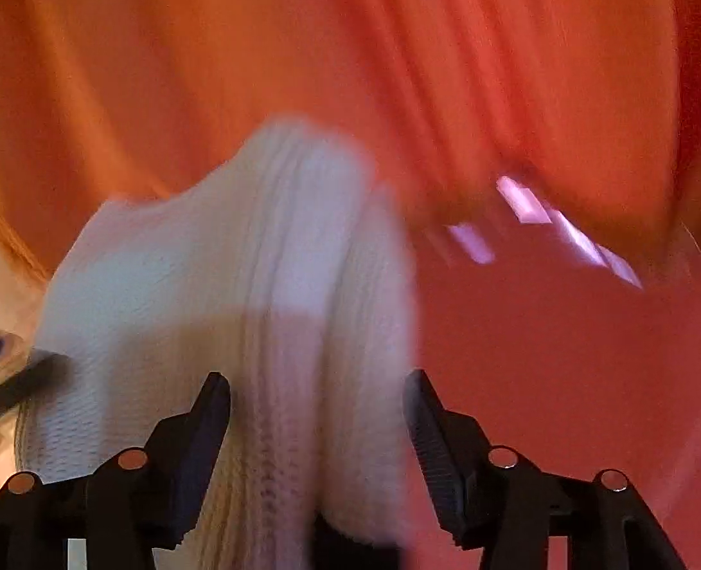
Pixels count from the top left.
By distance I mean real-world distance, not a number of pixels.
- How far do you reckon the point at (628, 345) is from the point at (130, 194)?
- roughly 59.4 cm
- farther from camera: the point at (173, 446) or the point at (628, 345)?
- the point at (628, 345)
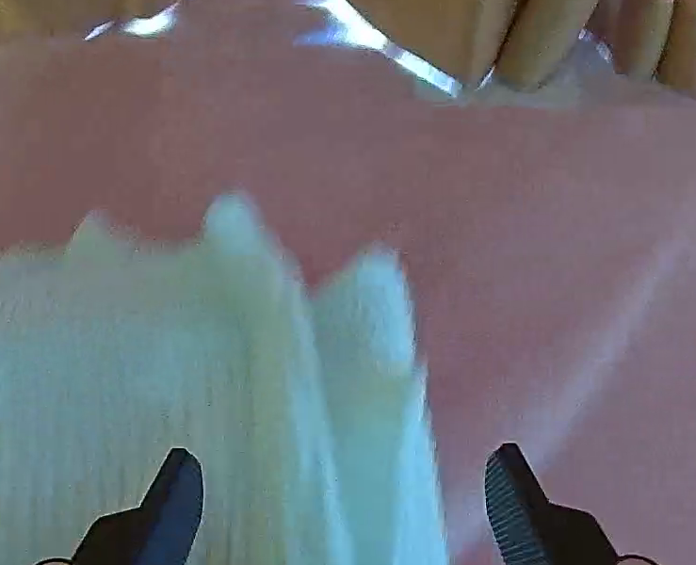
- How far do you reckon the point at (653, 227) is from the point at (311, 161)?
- roughly 18.2 cm
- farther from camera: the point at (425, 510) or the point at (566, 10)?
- the point at (566, 10)
